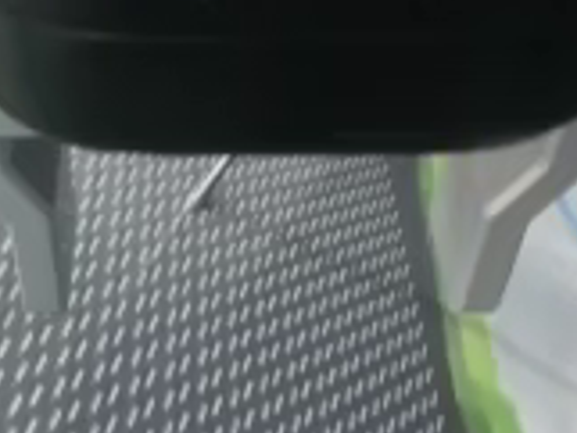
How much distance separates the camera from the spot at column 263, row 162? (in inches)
30.4 in.
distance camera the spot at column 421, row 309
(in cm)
75.6 cm.
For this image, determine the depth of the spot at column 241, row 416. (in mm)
570 mm.
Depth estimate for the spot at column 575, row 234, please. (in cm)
102.9 cm.
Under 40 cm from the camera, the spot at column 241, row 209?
No.
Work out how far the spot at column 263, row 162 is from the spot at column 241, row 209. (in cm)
6.8 cm.
